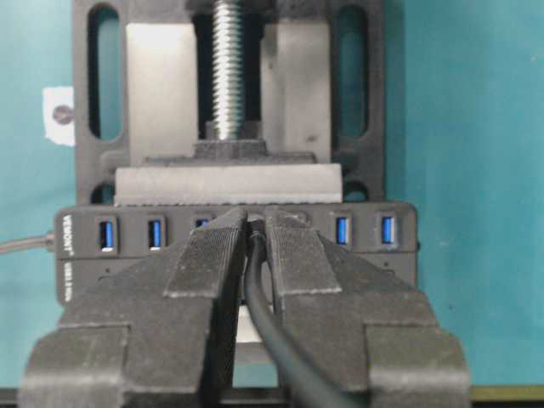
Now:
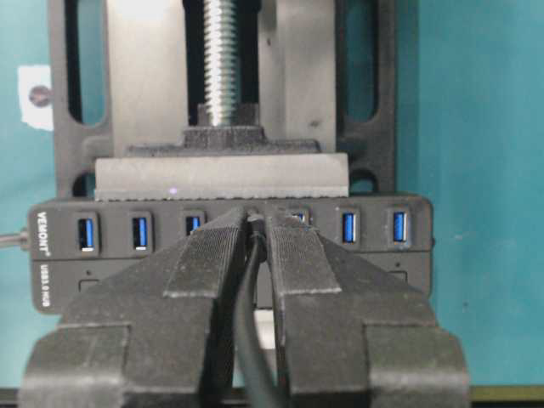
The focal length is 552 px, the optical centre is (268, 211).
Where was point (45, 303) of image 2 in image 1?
[67, 298]
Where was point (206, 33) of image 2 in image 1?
[215, 58]
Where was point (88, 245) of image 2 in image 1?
[108, 245]
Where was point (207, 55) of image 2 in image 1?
[216, 77]
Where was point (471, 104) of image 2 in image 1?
[453, 122]
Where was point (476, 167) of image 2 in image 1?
[459, 180]
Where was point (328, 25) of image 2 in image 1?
[323, 52]
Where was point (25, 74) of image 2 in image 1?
[49, 95]
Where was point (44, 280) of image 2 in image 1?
[68, 277]
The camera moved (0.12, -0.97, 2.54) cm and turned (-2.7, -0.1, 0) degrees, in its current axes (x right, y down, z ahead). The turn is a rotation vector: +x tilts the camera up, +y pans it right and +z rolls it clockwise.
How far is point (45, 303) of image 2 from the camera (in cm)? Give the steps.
In image 1: (67, 298)
Lens distortion: small
With the camera's turn undone = (67, 298) rotated by (2.7, 0.1, 0) degrees = (69, 271)
Shift in y = 271 - 303 = -32 px
Pixels from centre = 271 - 211 = 60 px
Depth = (focal length * move down - pixels from centre * move ahead) / shift = (552 * (-0.97) - 60 * 2.54) / (-32) = (-535.44 - 152.4) / (-32) = -687.84 / (-32) = 21.5 cm
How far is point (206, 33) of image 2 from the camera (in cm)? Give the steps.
In image 1: (215, 58)
Lens distortion: small
With the camera's turn undone = (215, 58) rotated by (2.7, 0.1, 0) degrees = (215, 30)
Shift in x = 215 - 206 = 9 px, too small to triangulate
Depth ~ 22.6 cm
